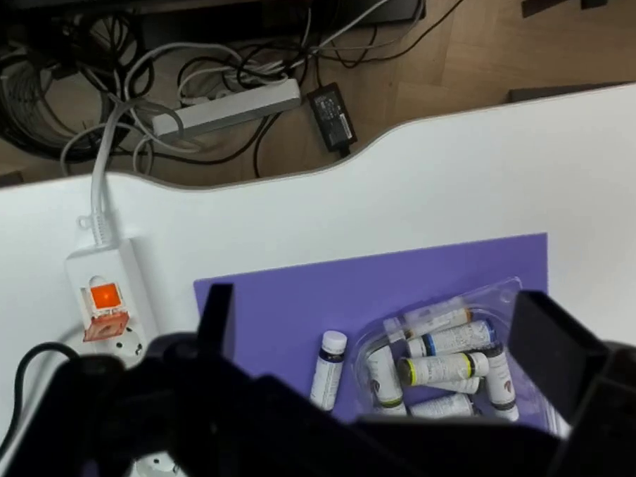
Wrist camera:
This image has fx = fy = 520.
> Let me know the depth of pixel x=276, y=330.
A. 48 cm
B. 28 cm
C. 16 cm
A.
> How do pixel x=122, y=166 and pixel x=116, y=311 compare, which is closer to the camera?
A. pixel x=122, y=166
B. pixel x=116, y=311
B.
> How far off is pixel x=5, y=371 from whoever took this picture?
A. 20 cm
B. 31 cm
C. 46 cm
C.
